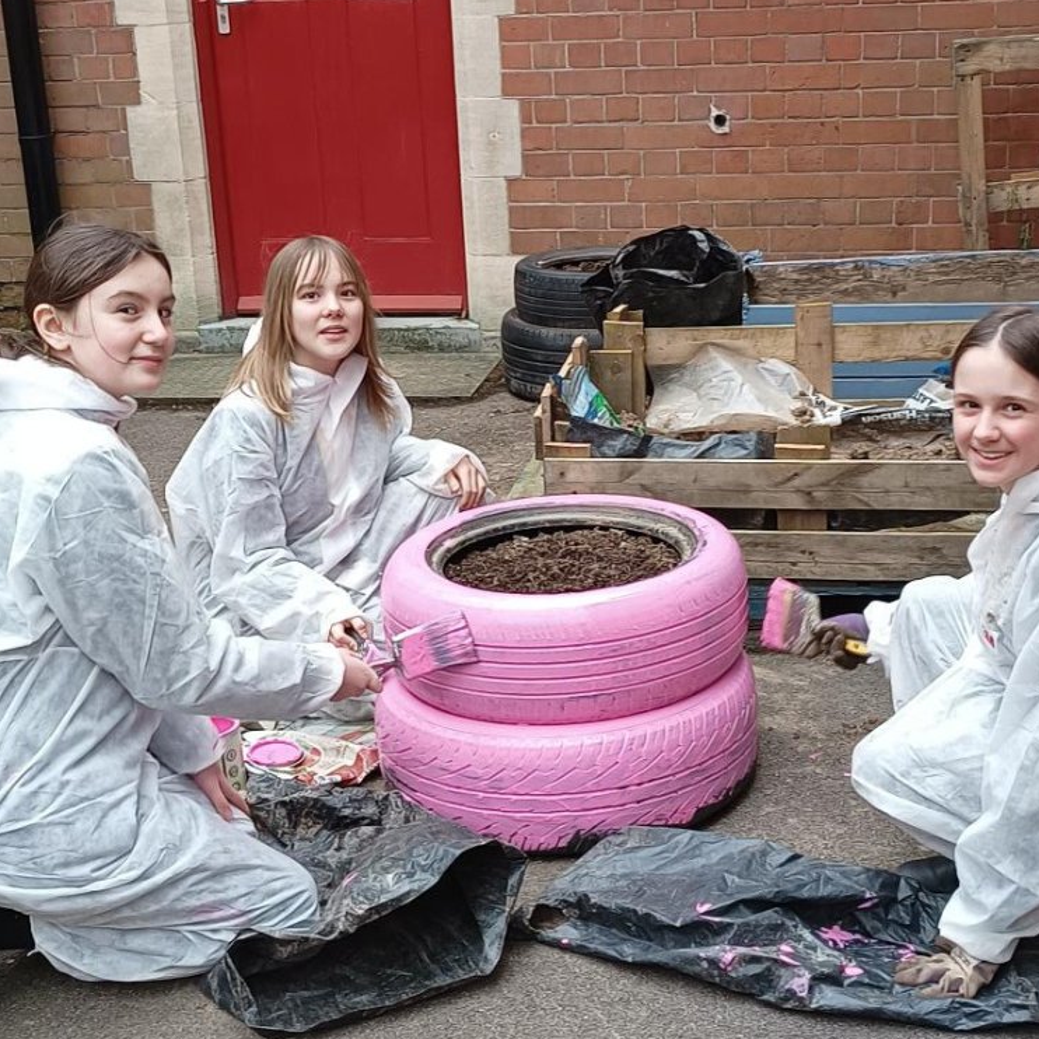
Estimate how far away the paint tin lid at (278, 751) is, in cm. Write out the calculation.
Opposite edges: (244, 750), (304, 756)
Real size ≈ 14.9 cm
Size in pixels = √((304 - 244)² + (756 - 750)²) = 60 px
Focal length ≈ 1620 px
Distance from the camera = focal length · real size / size in pixels = 1620 · 14.9 / 60 = 402.3 cm
